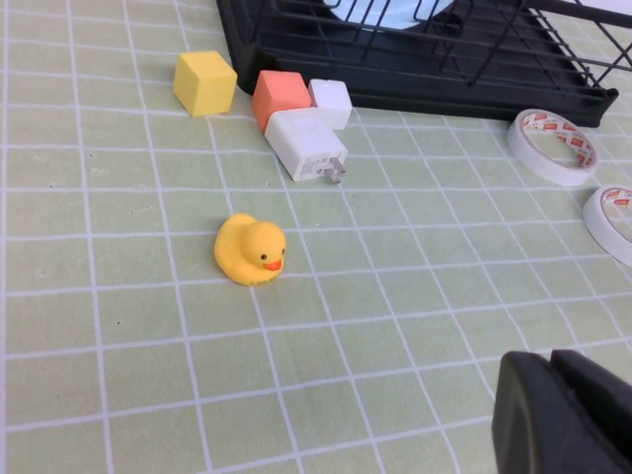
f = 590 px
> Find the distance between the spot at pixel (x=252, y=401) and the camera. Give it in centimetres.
33.9 cm
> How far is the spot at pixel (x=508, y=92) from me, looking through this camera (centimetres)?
59.6 cm
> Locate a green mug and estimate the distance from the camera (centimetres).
not visible
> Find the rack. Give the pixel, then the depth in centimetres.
(x=434, y=69), 59.9 cm
